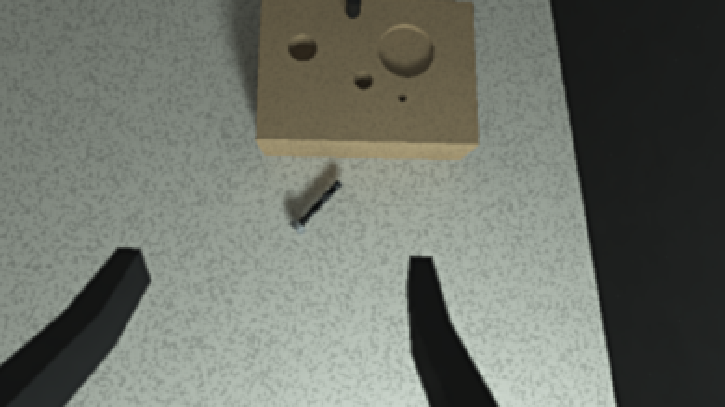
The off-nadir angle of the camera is 8°.
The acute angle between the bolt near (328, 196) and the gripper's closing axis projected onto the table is 50°.
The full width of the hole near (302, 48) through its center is 2.3 centimeters.
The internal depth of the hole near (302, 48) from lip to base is 1.5 centimeters.
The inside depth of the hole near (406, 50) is 0.5 centimeters.
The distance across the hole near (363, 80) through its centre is 1.5 centimeters.
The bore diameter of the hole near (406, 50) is 4.6 centimeters.
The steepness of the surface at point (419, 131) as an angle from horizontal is 0°.
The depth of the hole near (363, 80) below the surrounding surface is 1.4 centimeters.
